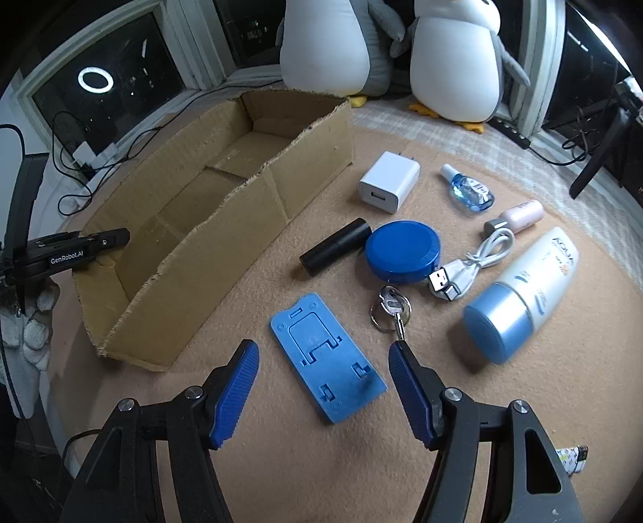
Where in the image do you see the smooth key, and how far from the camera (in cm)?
(392, 308), 14.5 cm

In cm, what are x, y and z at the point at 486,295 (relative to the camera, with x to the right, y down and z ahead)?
(9.6, 0.9, 12.3)

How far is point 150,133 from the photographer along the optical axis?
1.312 feet

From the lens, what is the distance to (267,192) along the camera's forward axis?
14.7 cm

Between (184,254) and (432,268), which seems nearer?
(184,254)

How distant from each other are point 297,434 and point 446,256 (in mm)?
154

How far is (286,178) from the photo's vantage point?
0.155 metres

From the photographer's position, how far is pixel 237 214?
0.136 m

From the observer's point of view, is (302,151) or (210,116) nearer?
(302,151)

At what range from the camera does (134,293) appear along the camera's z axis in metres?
0.183

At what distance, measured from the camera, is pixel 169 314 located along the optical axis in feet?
0.420

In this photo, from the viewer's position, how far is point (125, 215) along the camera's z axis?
0.650 feet

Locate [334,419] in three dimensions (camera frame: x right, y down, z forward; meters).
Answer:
(0.007, 0.077, 0.121)

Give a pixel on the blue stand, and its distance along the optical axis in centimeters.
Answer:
[328,358], 13.9 centimeters

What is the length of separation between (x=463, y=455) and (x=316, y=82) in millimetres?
390

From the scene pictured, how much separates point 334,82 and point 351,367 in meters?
0.340

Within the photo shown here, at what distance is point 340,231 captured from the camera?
0.167m

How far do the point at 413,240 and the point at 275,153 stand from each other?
175 millimetres

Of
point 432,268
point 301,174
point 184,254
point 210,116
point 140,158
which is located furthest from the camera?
point 140,158
